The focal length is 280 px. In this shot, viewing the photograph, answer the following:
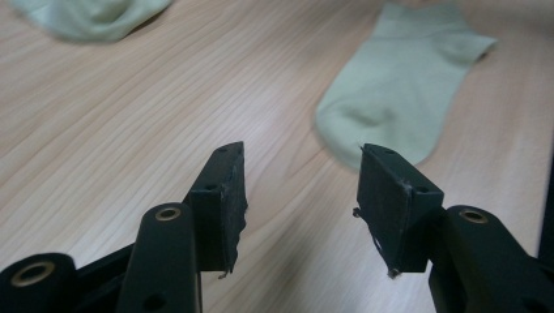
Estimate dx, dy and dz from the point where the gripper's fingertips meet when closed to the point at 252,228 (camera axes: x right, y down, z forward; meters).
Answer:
(-0.021, 0.028, 0.025)

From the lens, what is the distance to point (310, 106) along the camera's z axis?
0.185 metres

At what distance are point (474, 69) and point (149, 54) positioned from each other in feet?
0.807

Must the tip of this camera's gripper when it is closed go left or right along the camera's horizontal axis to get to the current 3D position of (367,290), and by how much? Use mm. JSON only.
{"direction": "right", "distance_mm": 31}

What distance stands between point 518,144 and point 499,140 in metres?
0.012

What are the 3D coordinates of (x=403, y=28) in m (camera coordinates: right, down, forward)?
(0.105, -0.108, 0.235)

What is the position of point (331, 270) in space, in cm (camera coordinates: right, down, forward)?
(2.5, 5.3, 13.1)

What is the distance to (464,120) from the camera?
0.188 m

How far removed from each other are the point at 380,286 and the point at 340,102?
113 millimetres

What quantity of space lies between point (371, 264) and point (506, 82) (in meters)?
0.186

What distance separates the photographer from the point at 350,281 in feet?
0.424

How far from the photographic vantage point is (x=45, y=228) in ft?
0.432

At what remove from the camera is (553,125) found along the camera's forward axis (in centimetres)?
19.2

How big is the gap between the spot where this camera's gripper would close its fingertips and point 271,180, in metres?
0.043

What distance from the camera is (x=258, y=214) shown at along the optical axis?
14.3cm

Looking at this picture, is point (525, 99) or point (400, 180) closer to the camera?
point (400, 180)

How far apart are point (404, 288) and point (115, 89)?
0.200 meters

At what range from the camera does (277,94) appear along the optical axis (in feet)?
0.620

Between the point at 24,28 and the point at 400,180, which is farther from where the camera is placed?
the point at 24,28

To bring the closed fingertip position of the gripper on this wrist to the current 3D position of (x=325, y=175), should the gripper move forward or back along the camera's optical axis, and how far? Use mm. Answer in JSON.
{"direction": "forward", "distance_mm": 45}

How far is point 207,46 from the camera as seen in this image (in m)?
0.211

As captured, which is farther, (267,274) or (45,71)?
(45,71)

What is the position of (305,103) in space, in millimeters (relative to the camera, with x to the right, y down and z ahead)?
(18, -35, 186)

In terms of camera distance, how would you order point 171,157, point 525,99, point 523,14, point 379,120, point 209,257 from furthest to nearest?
point 523,14, point 525,99, point 379,120, point 171,157, point 209,257

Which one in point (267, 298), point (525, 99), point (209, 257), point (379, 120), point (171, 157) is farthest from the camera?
point (525, 99)

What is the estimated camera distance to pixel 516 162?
17.3 cm

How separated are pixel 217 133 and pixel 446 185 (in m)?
0.135
